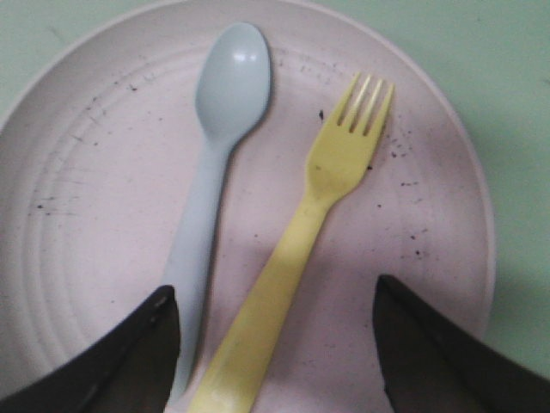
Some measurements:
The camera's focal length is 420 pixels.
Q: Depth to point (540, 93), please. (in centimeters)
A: Maybe 19.0 centimeters.
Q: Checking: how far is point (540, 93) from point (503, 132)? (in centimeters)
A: Approximately 2.6 centimeters.
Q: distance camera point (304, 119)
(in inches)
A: Looks like 7.4 inches.
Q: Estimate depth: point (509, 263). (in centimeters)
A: 17.7 centimeters or so.
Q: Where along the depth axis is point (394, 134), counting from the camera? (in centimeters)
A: Maybe 18.6 centimeters.
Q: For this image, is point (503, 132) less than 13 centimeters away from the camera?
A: no
